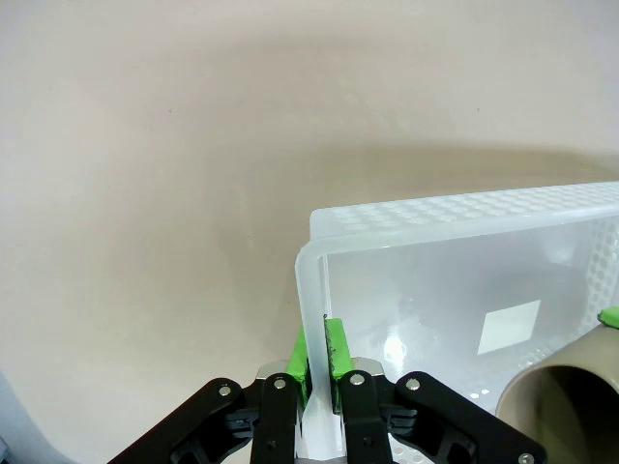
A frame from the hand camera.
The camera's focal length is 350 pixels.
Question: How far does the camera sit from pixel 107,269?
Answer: approx. 23.5 centimetres

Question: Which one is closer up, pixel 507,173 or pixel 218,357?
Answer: pixel 507,173

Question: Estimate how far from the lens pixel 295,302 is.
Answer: approx. 23.2 centimetres

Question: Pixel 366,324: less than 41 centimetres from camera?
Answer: yes

